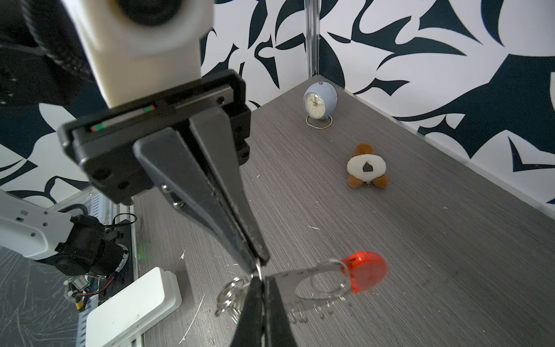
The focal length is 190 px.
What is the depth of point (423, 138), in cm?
48.5
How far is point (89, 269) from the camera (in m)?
0.383
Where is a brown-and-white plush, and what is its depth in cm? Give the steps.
Location: (365, 165)
Opposite edges: (367, 143), (367, 183)
Span in the image = 183 - 143 = 40 px
Real span ≈ 9.3 cm
Distance = focal length × real span / span in the image = 190 × 9.3 / 40 = 44.2 cm
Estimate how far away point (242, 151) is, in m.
0.160
